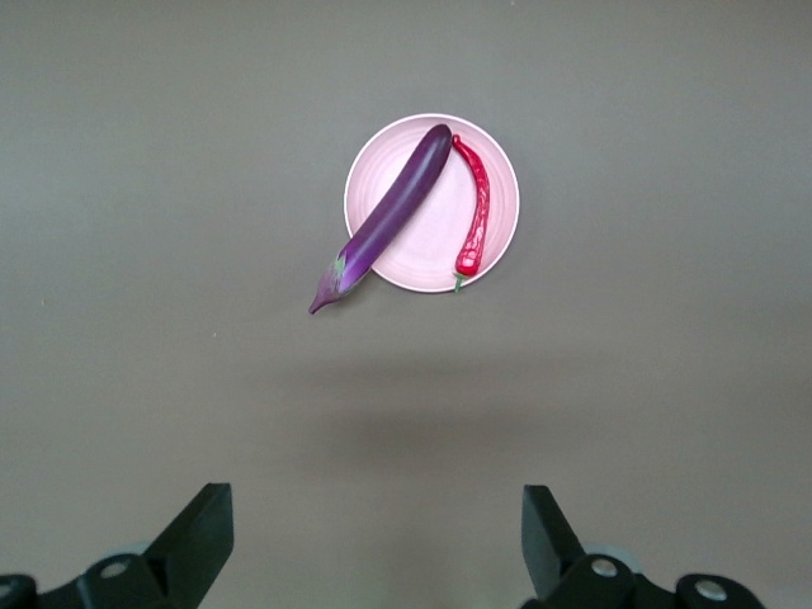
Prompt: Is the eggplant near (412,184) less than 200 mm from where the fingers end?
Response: No

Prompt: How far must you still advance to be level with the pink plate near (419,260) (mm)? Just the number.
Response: 425

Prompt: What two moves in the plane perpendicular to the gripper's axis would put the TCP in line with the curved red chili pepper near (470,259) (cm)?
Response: right 7.8, up 8.5

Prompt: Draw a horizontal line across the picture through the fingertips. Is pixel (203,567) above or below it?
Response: Below

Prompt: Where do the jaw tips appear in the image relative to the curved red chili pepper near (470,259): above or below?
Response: Below

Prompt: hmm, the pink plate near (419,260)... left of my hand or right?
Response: right

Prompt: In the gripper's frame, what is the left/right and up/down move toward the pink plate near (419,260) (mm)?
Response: right 21, up 83

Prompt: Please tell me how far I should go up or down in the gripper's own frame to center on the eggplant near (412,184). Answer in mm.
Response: up 166

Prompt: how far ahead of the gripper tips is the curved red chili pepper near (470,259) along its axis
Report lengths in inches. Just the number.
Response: 15.9

